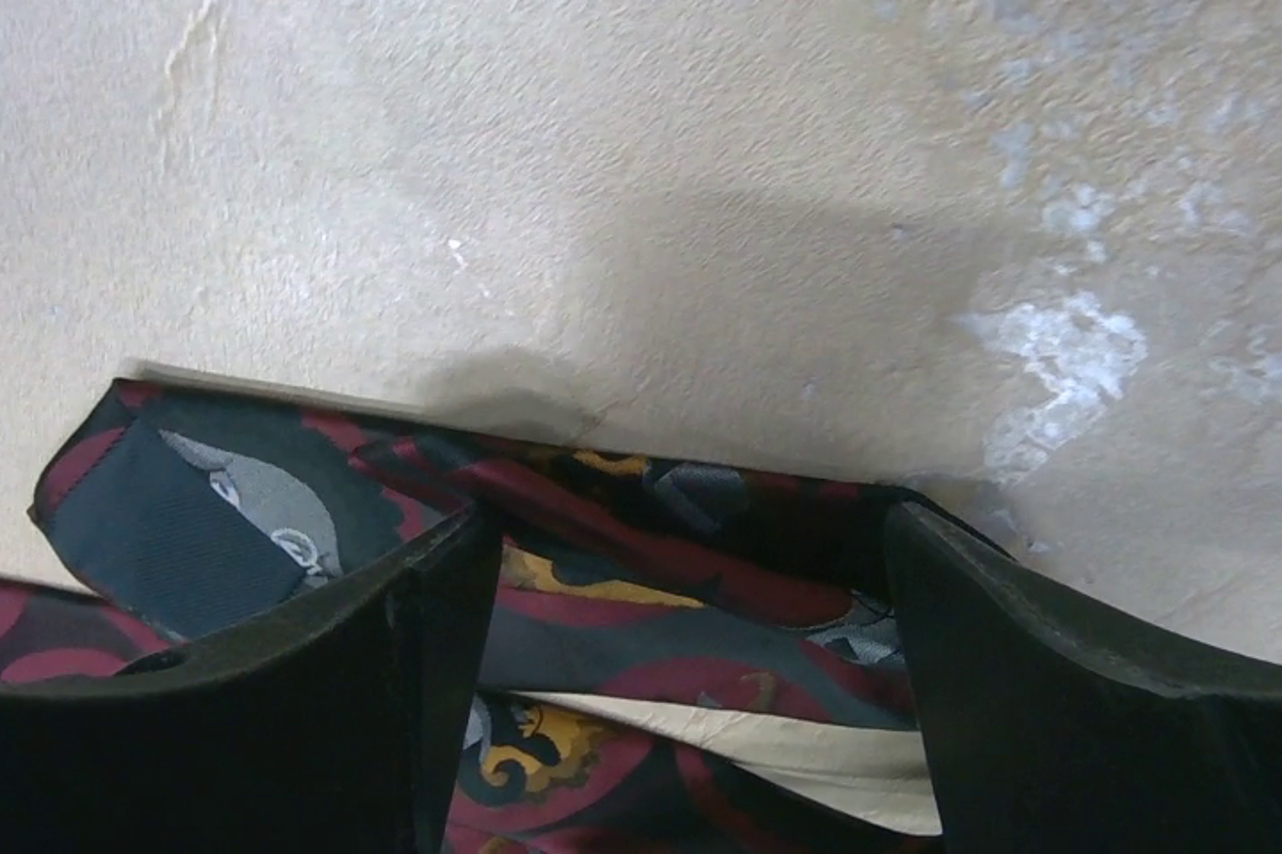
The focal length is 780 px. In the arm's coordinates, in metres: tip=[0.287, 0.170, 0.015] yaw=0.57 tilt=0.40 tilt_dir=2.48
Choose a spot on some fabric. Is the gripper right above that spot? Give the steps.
Fabric: pixel (693, 595)
Where the gripper would land: (695, 505)
Error right in the image ≈ 0.000 m
Error up in the image ≈ -0.022 m
Image right, in the arm's axes = (cos(yaw), sin(yaw)) = (cos(0.57), sin(0.57)) = (0.842, 0.540)
Image up, in the arm's axes = (-sin(yaw), cos(yaw)) = (-0.540, 0.842)
Move = error right × image right + error up × image up = 0.000 × (0.842, 0.540) + (-0.022) × (-0.540, 0.842) = (0.012, -0.019) m
Goal = tip + move = (0.287, 0.170) + (0.012, -0.019) = (0.299, 0.151) m
Length of the move = √(0.012² + (-0.019)²) = 0.022 m
Lined up (within 0.02 m)? 0.022 ≥ 0.02, so no
